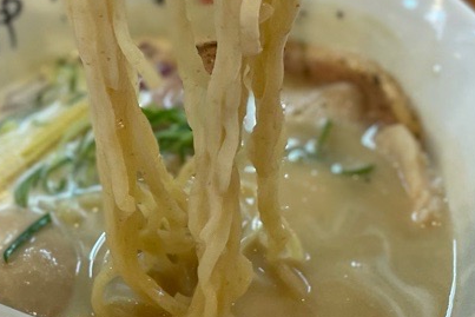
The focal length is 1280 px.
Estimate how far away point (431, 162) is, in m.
0.369
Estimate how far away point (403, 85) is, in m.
0.380
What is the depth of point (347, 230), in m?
0.358
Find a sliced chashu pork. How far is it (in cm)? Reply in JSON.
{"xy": [365, 109], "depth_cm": 38.8}
